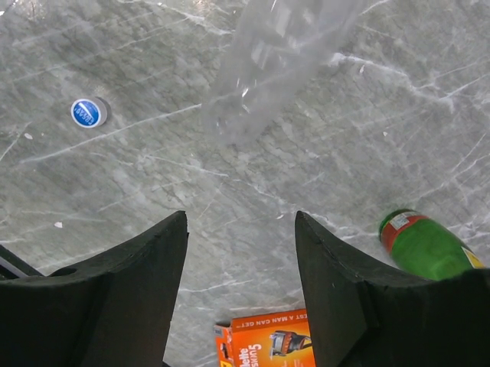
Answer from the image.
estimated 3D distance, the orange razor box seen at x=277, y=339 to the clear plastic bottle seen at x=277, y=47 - 15in
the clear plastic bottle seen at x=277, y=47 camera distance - 12in
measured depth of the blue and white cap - 12in
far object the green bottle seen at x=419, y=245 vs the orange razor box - The orange razor box
